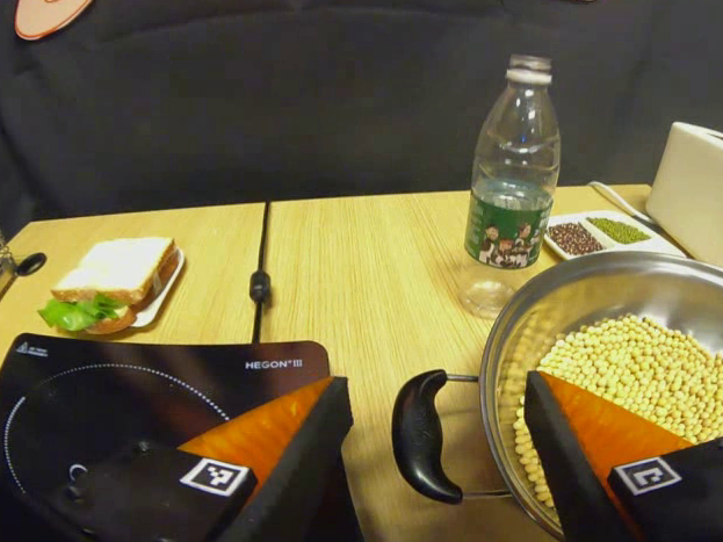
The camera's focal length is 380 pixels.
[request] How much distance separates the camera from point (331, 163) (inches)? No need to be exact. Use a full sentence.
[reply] The camera is separated from point (331, 163) by 20 inches.
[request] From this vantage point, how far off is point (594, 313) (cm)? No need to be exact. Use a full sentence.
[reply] The range from the camera to point (594, 313) is 23 centimeters.
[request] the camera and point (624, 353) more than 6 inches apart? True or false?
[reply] True.
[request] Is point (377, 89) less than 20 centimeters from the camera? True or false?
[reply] False.
